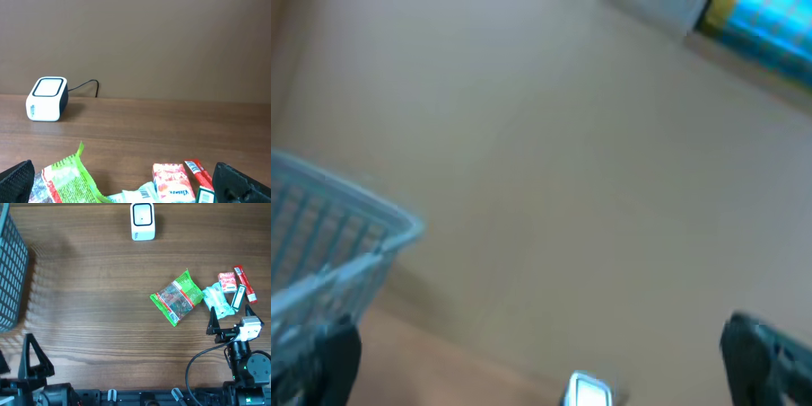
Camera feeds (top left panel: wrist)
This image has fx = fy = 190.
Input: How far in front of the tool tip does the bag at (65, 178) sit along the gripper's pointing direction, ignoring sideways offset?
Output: 0.111 metres
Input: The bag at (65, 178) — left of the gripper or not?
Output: Yep
